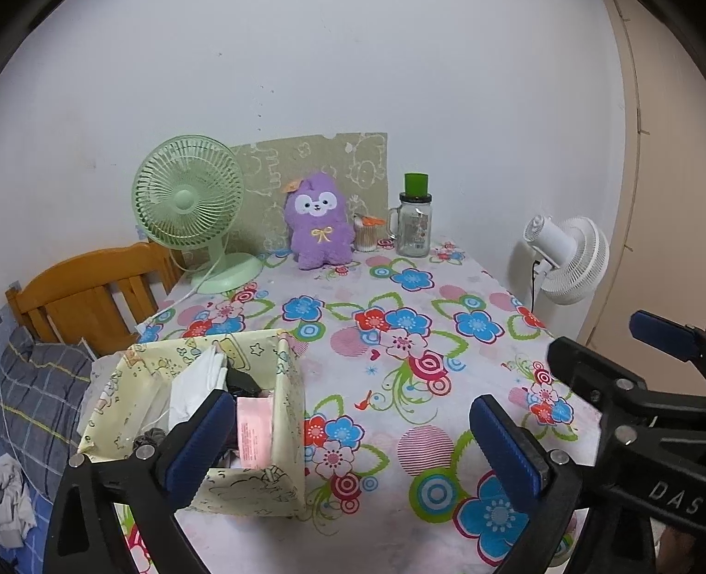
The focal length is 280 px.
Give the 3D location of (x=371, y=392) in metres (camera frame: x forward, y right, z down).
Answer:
(0.313, 0.022, 0.122)

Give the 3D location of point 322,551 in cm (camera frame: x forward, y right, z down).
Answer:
(15.6, -2.5, 21.4)

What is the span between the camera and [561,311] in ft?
3.433

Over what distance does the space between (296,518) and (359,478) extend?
71 millimetres

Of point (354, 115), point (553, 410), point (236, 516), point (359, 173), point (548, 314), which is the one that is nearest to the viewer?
point (236, 516)

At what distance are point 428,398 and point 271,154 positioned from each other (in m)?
0.608

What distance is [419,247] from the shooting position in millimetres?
624

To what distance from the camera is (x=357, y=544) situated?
16.1 centimetres

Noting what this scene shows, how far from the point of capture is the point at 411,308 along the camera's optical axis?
46.0cm

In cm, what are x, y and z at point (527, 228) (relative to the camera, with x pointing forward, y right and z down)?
(72.1, 51.6, -18.3)

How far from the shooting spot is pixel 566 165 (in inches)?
28.34

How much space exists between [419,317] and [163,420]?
0.383 metres

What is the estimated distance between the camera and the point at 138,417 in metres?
0.207

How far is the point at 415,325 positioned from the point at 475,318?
0.104 metres

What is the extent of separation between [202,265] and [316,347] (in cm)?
41.7

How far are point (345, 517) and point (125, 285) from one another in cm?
81.8

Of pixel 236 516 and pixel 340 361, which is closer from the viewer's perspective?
pixel 236 516

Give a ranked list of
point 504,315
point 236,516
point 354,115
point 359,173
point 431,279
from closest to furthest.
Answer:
1. point 236,516
2. point 504,315
3. point 431,279
4. point 354,115
5. point 359,173

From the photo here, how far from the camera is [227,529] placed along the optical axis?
0.539ft

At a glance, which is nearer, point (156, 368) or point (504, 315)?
point (156, 368)

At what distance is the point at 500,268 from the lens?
34.32 inches

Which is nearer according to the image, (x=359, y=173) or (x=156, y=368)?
(x=156, y=368)

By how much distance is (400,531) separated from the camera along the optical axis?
17.0 cm
